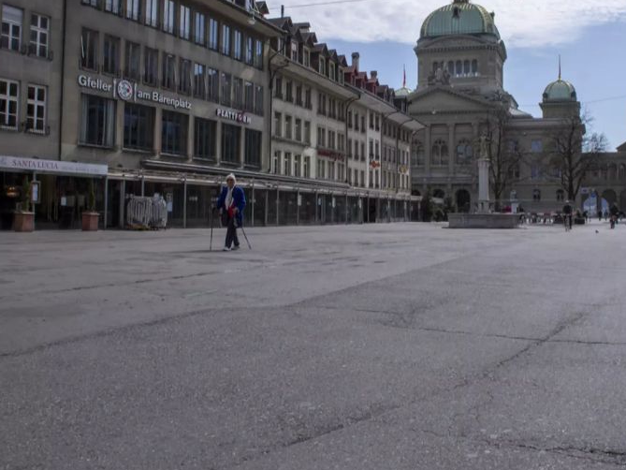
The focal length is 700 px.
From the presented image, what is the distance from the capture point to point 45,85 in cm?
3151

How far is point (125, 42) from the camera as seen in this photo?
118 feet

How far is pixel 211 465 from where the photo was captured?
355 cm

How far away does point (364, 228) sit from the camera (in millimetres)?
44918

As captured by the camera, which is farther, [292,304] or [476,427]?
[292,304]

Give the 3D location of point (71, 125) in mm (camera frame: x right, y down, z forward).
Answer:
(-11433, -5163, 32897)

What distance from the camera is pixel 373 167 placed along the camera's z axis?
244 ft

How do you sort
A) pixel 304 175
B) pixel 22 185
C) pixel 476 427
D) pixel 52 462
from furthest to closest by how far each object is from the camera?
pixel 304 175, pixel 22 185, pixel 476 427, pixel 52 462

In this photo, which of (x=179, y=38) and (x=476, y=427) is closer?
(x=476, y=427)

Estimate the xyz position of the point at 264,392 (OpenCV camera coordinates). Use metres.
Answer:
(-0.34, 1.09, 4.86)

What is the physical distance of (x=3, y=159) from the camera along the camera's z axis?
27.4 metres

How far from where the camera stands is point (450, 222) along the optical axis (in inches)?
2071

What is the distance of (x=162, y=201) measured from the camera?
33.3m

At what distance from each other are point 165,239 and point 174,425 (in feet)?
69.8

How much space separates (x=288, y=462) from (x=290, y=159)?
52082 mm

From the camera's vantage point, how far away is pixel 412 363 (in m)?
5.81

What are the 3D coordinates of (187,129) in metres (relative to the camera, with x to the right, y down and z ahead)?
(-7.38, -6.19, 41.04)

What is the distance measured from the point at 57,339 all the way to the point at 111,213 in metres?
28.6

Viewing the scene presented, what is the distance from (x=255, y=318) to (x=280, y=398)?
299 centimetres

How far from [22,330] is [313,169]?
175 feet

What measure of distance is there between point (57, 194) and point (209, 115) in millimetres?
13679

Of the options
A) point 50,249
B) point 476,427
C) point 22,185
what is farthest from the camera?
point 22,185

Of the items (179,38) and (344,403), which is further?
(179,38)
